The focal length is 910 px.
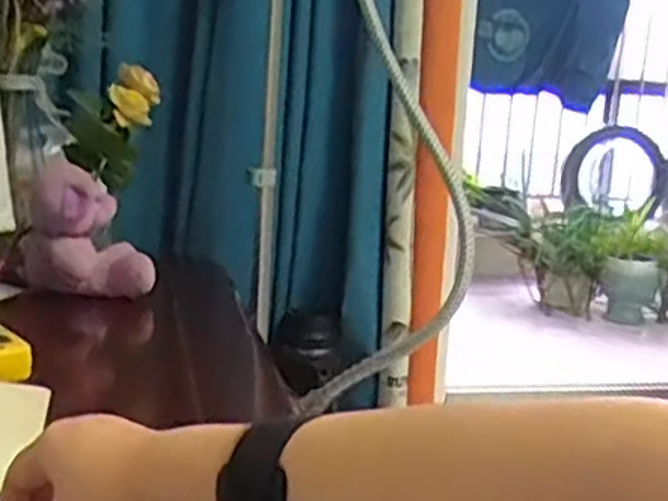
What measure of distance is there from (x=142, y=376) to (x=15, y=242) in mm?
248

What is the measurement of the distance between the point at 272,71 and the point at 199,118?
0.495 feet

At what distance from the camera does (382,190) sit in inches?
67.61

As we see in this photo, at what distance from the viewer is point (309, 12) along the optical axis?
5.291 ft

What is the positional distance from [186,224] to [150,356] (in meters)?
0.488

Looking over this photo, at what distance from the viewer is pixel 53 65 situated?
1.294 m

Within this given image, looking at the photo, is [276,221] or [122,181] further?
[276,221]

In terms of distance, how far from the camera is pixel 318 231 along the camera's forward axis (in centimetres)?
165.8

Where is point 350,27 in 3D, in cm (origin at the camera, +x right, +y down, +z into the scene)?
(2.9, -38.6, 158.0)

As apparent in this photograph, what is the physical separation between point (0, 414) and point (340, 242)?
1016 millimetres

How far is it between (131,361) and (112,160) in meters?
0.375

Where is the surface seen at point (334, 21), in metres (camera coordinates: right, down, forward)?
(0.000, -0.399, 1.589)

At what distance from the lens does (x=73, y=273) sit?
1125 mm

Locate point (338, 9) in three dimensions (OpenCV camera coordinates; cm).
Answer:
(0.8, -41.8, 158.3)

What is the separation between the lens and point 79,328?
1.101 m

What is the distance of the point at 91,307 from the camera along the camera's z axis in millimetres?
1101

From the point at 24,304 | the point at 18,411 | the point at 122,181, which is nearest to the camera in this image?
the point at 18,411

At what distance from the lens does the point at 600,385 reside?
2.604 metres

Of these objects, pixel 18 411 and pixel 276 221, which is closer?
pixel 18 411

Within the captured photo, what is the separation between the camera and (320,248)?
1670mm

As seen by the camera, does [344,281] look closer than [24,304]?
No

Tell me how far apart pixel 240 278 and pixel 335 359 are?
24.6 cm

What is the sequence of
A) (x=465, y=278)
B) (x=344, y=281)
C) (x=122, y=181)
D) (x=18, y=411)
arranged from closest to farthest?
(x=18, y=411) → (x=122, y=181) → (x=465, y=278) → (x=344, y=281)
